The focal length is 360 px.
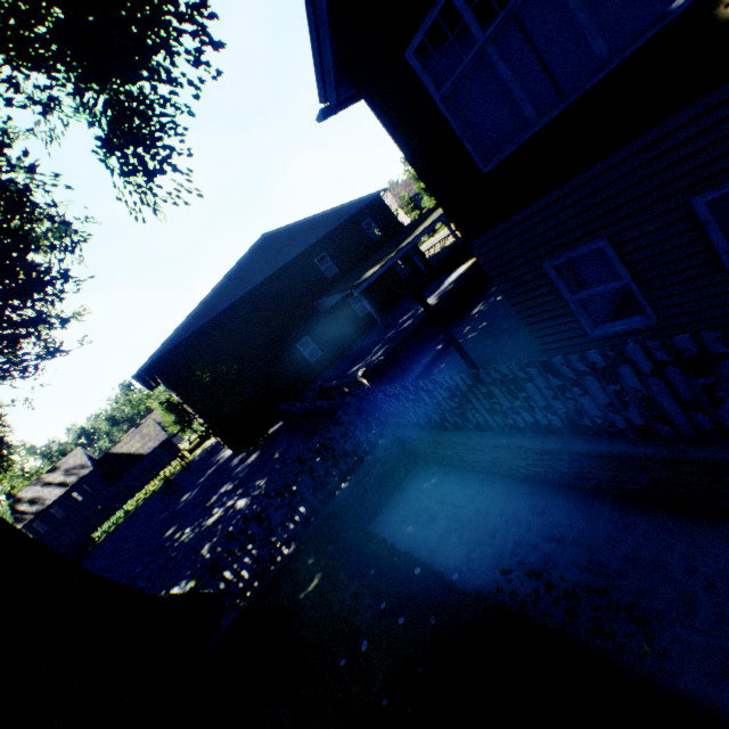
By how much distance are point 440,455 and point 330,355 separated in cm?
1738

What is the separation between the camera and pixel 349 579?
18.3 feet

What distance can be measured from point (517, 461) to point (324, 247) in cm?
2246

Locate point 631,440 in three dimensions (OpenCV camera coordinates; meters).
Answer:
(3.01, 0.85, 4.11)

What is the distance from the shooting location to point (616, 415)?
13.2 feet

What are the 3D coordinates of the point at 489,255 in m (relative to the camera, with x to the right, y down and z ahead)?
(2.30, -2.00, 6.71)

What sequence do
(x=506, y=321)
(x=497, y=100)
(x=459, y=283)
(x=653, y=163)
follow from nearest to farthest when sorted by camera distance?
(x=653, y=163) → (x=497, y=100) → (x=506, y=321) → (x=459, y=283)

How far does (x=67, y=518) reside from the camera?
52.9 m

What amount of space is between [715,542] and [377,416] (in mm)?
6042

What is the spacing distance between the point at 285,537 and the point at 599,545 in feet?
18.4

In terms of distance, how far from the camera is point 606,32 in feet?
32.6

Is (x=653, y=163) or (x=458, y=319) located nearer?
(x=653, y=163)

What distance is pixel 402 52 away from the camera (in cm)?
535

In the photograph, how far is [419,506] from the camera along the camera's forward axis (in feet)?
24.7

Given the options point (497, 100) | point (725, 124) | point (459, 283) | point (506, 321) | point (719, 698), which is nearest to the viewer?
point (719, 698)

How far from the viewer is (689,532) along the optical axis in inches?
156

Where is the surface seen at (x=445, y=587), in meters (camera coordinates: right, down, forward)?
(1.05, 2.87, 4.69)

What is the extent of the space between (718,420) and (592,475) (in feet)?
5.90

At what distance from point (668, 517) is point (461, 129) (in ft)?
19.3

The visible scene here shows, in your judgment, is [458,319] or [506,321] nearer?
[506,321]

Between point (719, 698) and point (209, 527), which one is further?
point (209, 527)

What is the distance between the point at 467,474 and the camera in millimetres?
7316

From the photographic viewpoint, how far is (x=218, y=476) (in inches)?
787
